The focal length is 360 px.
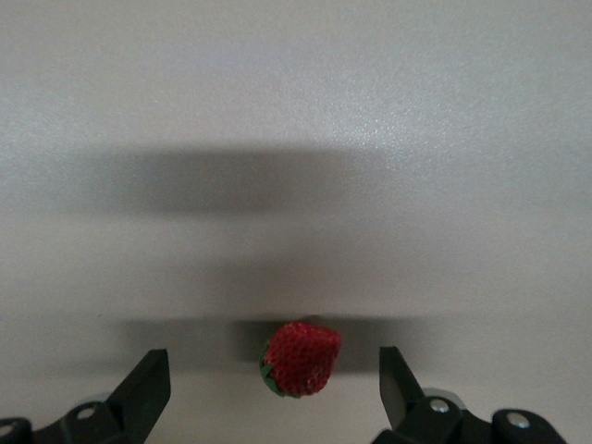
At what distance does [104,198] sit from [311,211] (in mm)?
89

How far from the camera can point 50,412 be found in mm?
174

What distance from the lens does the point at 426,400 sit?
0.350 feet

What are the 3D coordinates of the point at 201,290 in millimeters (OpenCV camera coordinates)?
(-44, 30, 160)

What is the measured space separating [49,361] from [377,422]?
0.526 ft

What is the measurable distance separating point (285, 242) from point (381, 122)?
63 millimetres

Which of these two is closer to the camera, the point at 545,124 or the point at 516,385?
the point at 545,124

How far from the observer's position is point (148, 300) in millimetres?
162

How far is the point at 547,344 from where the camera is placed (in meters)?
0.158

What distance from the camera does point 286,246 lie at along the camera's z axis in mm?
155

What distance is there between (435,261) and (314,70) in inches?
3.66

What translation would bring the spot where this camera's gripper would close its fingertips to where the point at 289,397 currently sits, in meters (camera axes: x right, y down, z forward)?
(0.006, 0.023, 0.006)

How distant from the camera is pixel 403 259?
0.153 meters

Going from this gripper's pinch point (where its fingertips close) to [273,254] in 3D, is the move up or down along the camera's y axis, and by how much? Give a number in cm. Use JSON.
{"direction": "up", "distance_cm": 4.6}

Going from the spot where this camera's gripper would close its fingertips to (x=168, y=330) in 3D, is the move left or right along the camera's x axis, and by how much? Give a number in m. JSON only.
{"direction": "left", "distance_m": 0.049}

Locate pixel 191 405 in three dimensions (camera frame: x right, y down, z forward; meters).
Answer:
(-0.052, 0.088, 0.172)

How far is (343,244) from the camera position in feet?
0.501

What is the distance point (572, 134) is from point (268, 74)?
4.78 inches

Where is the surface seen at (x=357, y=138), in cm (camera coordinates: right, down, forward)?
(2.4, -3.4, 14.3)

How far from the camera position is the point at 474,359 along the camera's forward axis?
6.34 inches

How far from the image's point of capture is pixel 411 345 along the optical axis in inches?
6.34

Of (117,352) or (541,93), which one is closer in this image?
(541,93)

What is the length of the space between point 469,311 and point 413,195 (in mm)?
58

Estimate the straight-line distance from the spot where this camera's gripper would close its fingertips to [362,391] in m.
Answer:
0.045

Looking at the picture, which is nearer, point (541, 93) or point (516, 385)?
point (541, 93)
